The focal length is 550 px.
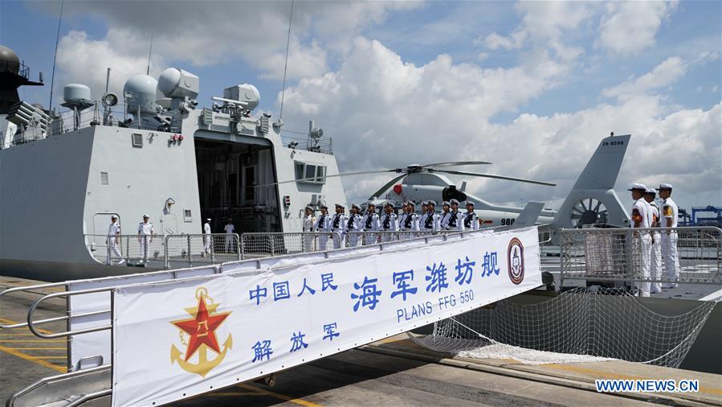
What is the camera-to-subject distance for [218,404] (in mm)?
5492

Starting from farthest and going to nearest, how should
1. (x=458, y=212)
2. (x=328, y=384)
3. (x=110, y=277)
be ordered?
(x=458, y=212) > (x=328, y=384) > (x=110, y=277)

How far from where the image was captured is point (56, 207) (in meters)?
16.8

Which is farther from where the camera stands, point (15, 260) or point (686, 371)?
point (15, 260)

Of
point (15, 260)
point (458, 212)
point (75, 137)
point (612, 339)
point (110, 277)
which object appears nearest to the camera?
point (110, 277)

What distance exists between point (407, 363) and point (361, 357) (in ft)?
2.26

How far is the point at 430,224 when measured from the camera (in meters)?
13.6

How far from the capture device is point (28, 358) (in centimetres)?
773

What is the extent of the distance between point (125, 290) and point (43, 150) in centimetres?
1660

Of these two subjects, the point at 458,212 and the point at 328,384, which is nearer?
the point at 328,384

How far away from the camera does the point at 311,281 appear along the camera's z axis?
548 centimetres

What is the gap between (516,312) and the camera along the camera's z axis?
29.7 feet

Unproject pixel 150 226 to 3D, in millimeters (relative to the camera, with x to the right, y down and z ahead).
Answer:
(-6084, 662, 15867)

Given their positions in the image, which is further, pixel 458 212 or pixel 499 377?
pixel 458 212

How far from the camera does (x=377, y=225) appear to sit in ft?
46.5

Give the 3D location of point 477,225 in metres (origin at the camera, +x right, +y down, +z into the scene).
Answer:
(2.63, 0.50, 12.40)

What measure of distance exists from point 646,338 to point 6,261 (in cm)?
2078

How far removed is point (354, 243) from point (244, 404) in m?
7.13

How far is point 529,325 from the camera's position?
889 centimetres

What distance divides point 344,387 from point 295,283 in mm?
1543

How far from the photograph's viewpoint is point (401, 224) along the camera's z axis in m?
14.2

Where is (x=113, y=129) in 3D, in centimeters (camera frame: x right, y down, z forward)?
(-718, -213, 1593)

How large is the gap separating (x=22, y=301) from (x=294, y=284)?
1168 cm
